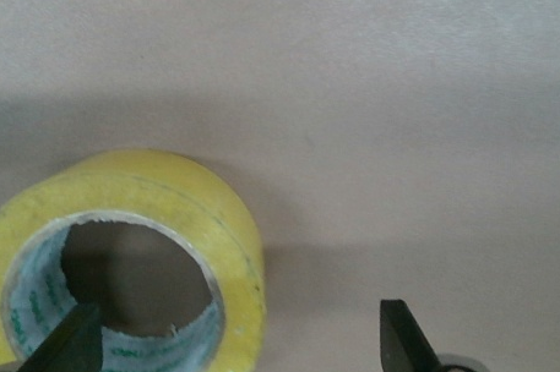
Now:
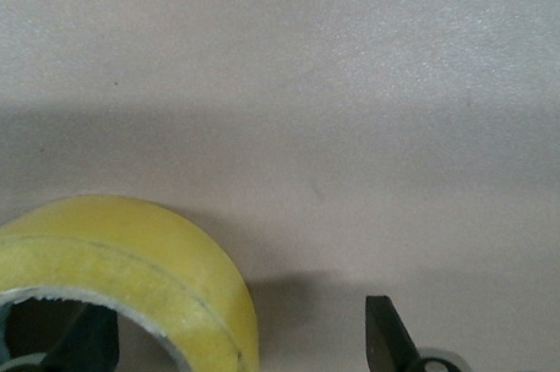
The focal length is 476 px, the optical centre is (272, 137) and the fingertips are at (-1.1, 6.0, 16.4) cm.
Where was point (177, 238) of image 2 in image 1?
[196, 177]
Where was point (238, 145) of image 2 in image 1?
[243, 104]
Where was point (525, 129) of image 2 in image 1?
[479, 84]
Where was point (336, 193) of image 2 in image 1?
[325, 143]
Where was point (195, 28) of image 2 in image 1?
[205, 9]
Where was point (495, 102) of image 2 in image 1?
[454, 63]
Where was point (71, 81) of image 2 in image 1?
[105, 56]
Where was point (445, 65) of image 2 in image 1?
[412, 33]
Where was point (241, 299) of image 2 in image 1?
[247, 224]
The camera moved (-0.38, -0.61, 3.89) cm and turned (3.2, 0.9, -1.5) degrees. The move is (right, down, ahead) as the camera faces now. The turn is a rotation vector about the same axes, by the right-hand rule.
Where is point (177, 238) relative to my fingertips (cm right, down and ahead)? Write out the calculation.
In image 1: (196, 177)
Lens distortion: small
With the camera's turn undone = (196, 177) rotated by (-3.2, -0.9, 1.5) degrees = (186, 202)
Shift in y = 202 - 238 = -36 px
Pixels from centre = 202 - 137 = 65 px
Depth = (focal length * move down - pixels from centre * move ahead) / shift = (476 * (-0.61) - 65 * 3.89) / (-36) = (-290.36 - 252.85) / (-36) = -543.21 / (-36) = 15.1 cm
Right of the camera = (x - centre x) * depth / focal length = (177 - 272) * 15.1 / 476 = -3.0 cm
Down from the camera = (y - centre y) * depth / focal length = (238 - 137) * 15.1 / 476 = 3.2 cm
From the fingertips = (right, down, depth) - fingertips = (-3.0, 3.2, 15.1) - (-1.1, 6.0, 16.4) = (-1.9, -2.8, -1.3) cm
Would the fingertips close on that exact spot? no
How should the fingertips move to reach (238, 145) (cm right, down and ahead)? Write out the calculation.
In image 1: (243, 104)
Lens distortion: small
With the camera's turn undone = (243, 104) rotated by (-3.2, -0.9, 1.5) degrees = (236, 130)
Shift in y = 130 - 145 = -15 px
Pixels from centre = 130 - 137 = -7 px
Depth = (focal length * move down - pixels from centre * move ahead) / shift = (476 * (-0.61) - (-7) * 3.89) / (-15) = (-290.36 - (-27.23)) / (-15) = -263.13 / (-15) = 17.5 cm
Right of the camera = (x - centre x) * depth / focal length = (238 - 272) * 17.5 / 476 = -1.2 cm
Down from the camera = (y - centre y) * depth / focal length = (145 - 137) * 17.5 / 476 = 0.3 cm
From the fingertips = (right, down, depth) - fingertips = (-1.2, 0.3, 17.5) - (-1.1, 6.0, 16.4) = (-0.1, -5.7, 1.1) cm
Would the fingertips close on that exact spot? no
